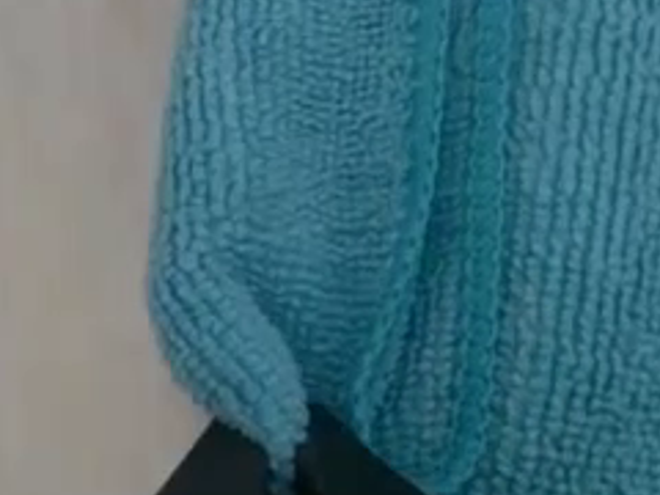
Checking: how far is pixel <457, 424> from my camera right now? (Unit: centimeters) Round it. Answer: 11 cm.
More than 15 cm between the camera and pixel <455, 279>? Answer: No.
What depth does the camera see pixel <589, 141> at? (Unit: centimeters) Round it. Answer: 12 cm.
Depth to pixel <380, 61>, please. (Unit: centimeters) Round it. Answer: 13 cm.
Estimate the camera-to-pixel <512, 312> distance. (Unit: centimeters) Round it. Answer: 11 cm.
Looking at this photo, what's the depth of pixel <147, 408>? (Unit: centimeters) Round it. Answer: 12 cm.
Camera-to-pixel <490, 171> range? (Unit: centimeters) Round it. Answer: 12 cm.
